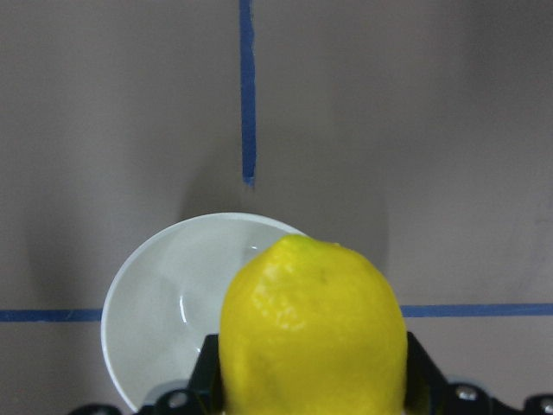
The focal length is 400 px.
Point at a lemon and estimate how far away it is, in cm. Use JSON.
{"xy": [314, 332], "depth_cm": 13.4}
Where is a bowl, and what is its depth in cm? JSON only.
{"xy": [166, 294], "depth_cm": 28.2}
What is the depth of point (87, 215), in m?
0.295
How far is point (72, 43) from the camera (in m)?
0.270
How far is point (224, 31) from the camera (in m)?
0.265
